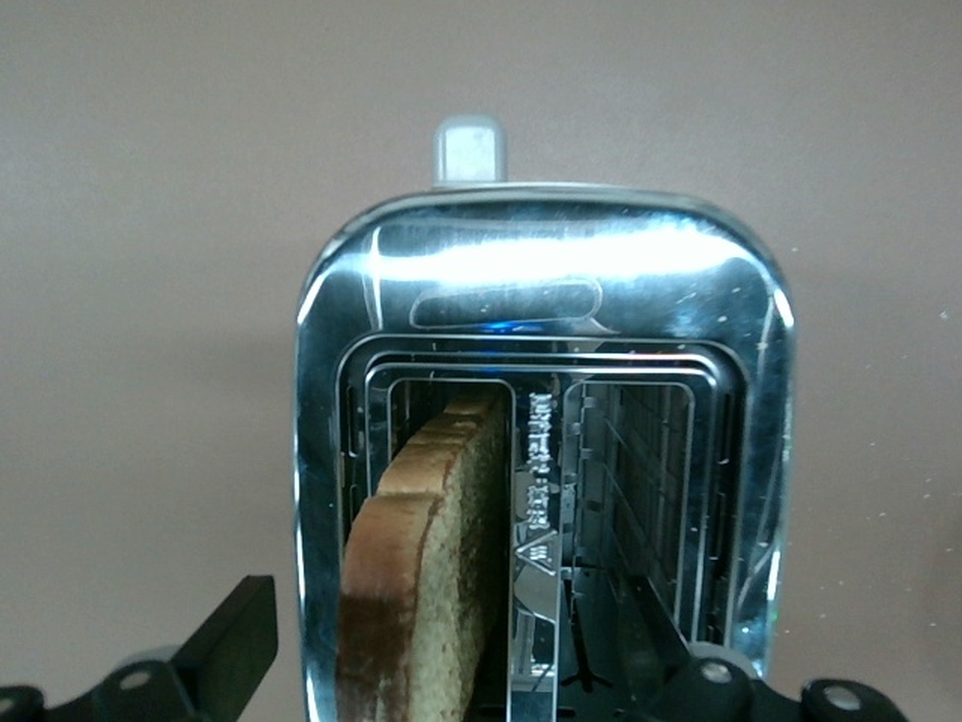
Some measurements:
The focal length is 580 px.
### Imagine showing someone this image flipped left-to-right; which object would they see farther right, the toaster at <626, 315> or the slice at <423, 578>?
the slice

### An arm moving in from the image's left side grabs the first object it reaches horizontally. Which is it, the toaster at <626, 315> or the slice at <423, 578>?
the slice

